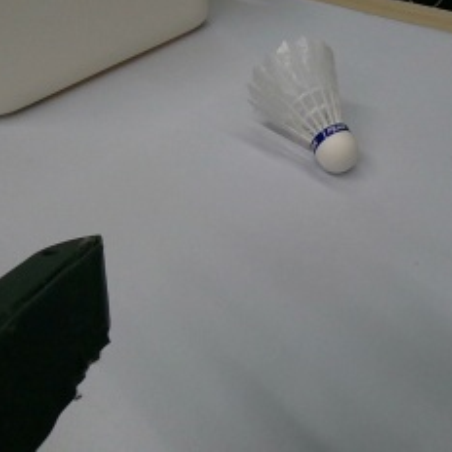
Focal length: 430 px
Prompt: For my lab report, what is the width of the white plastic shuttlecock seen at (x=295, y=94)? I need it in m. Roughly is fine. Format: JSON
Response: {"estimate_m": 0.04}

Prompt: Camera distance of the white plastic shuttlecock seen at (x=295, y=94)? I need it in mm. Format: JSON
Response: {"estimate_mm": 253}

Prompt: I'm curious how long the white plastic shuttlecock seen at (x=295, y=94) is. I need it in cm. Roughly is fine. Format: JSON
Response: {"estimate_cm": 7}

